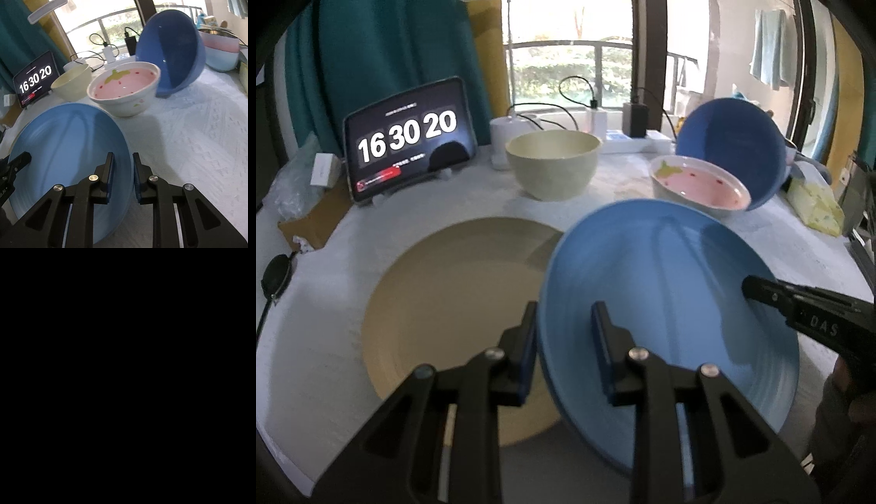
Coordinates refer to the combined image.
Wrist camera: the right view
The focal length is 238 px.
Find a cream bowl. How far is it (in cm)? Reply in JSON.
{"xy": [552, 163], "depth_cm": 23.0}
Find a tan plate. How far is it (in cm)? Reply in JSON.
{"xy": [450, 302], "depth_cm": 17.3}
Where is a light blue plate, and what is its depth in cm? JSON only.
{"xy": [663, 295], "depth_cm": 15.4}
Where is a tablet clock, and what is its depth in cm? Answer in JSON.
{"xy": [407, 139], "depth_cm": 30.6}
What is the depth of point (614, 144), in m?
0.39
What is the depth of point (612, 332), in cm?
9.4
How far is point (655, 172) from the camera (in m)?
0.25
